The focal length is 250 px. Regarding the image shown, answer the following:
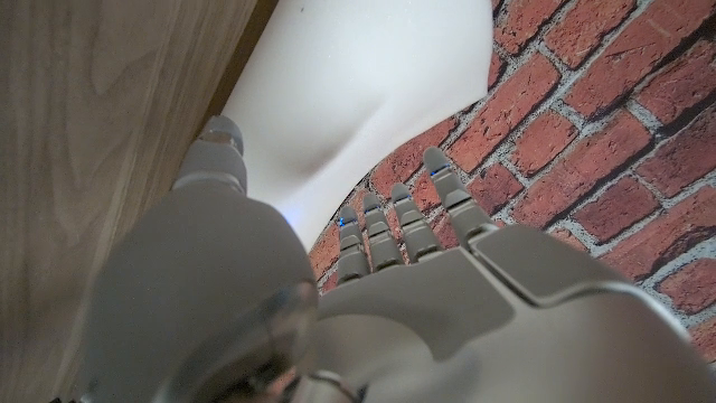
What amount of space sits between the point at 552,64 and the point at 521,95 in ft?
0.164

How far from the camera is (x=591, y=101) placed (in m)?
0.349

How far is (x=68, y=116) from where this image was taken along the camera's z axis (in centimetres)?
12.8

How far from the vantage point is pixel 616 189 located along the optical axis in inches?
13.96

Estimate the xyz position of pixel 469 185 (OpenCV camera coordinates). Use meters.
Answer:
(0.197, -0.034, 0.418)

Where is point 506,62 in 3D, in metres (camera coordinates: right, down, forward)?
(0.232, -0.201, 0.376)

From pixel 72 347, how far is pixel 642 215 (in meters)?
0.723

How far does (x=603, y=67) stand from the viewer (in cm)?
34.0

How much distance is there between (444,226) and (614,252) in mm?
237

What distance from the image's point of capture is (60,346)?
0.826 ft

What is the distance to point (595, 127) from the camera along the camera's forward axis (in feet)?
1.154

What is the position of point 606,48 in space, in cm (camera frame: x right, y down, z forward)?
(34.3, -19.7, 33.6)

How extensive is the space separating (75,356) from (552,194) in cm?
64.9

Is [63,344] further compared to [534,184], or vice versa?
[534,184]

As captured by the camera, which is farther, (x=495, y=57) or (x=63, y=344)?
(x=495, y=57)

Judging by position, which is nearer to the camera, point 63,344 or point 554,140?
point 63,344

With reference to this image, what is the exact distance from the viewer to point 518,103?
14.92 inches

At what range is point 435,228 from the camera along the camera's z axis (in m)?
0.452

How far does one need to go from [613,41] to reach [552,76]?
0.072 metres

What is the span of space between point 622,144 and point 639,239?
0.126 metres

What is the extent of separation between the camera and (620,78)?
0.335m
